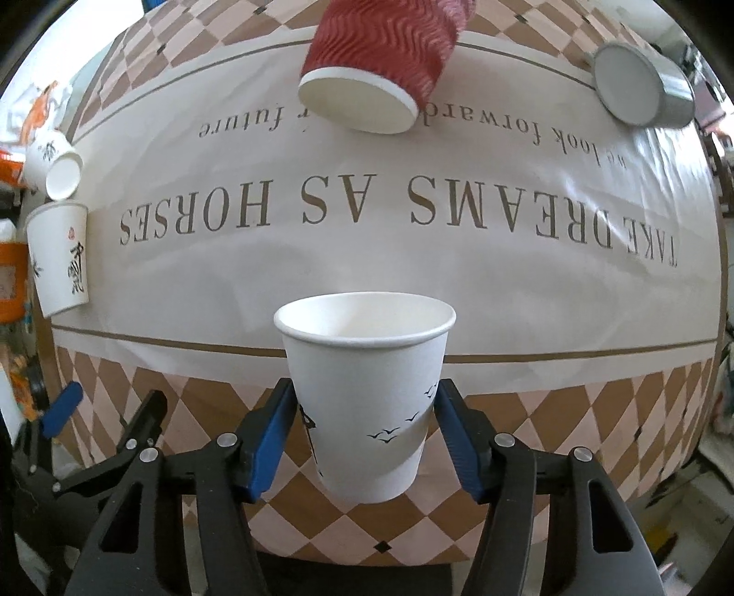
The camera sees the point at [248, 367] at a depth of 15.9 cm.
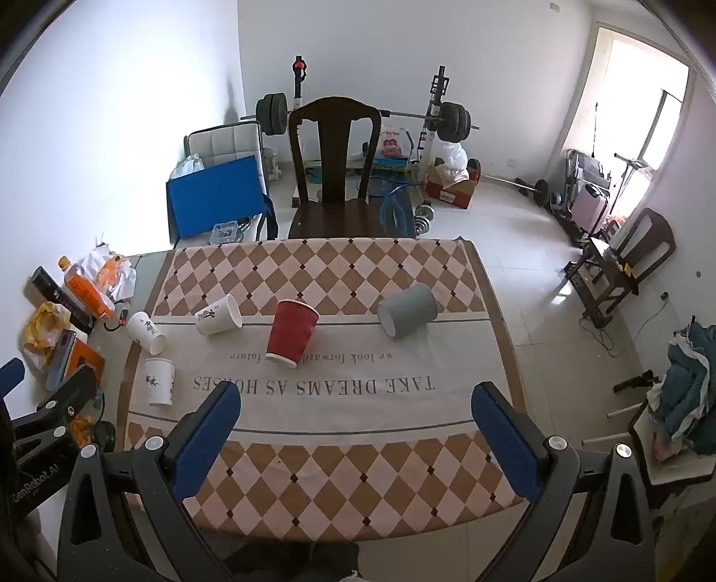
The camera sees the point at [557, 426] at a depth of 109.6 cm.
